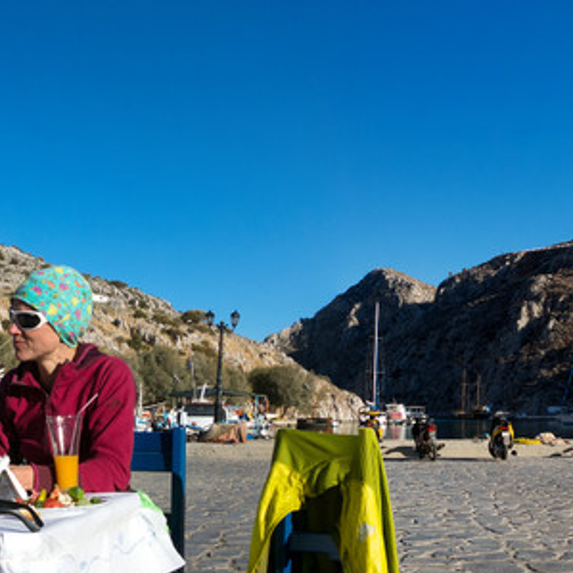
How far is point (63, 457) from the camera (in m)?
2.303
